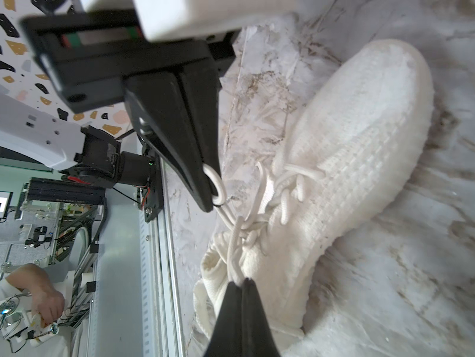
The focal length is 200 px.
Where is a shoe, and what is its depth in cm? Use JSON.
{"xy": [344, 162], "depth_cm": 12.6}
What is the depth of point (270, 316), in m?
0.134
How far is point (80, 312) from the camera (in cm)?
73.6
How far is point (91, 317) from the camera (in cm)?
61.3
